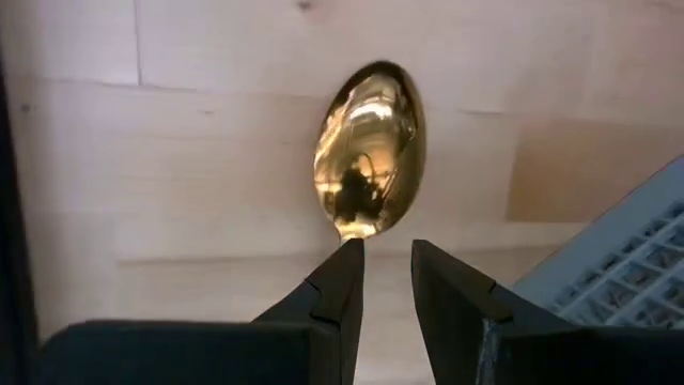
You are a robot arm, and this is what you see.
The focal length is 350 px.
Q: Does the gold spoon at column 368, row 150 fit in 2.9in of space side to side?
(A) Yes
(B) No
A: (A) Yes
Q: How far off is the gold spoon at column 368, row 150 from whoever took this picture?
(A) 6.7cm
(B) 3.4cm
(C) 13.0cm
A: (C) 13.0cm
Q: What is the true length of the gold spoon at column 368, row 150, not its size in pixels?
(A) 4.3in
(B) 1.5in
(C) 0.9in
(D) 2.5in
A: (D) 2.5in
